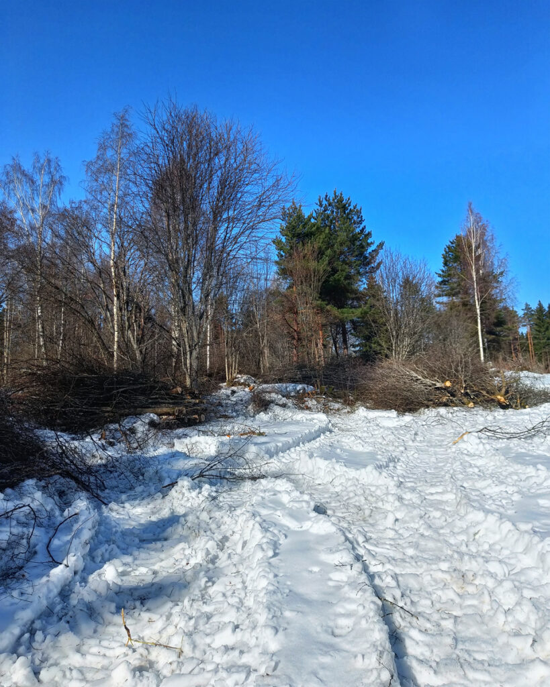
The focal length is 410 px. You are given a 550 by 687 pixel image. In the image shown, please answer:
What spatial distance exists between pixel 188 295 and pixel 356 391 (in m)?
7.95

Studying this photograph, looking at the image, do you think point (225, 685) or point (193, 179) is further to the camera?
point (193, 179)

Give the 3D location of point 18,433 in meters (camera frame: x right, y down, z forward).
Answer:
(-3.53, 1.24, 5.64)

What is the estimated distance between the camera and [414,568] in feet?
12.0

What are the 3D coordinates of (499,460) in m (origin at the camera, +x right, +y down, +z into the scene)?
(3.59, 1.87, 6.54)

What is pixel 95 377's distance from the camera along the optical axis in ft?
31.5

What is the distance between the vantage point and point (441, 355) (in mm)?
14828

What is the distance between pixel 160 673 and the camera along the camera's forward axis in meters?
2.54

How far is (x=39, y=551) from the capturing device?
3.79 meters

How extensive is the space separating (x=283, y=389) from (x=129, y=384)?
6.74 meters

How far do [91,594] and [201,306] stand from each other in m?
8.85

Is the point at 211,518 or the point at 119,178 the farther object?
the point at 119,178

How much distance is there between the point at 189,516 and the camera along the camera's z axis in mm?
5055

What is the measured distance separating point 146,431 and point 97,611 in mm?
6071

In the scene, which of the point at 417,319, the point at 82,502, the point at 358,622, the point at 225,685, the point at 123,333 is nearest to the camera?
the point at 225,685

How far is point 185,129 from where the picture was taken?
11.2m

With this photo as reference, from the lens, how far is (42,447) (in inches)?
224

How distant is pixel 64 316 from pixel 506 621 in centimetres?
1848

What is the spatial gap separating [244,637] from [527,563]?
7.72 ft

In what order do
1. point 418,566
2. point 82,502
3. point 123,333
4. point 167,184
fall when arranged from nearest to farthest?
point 418,566, point 82,502, point 167,184, point 123,333

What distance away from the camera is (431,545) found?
407 centimetres

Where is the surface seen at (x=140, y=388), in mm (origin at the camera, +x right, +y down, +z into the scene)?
(-3360, 1129, 10211)
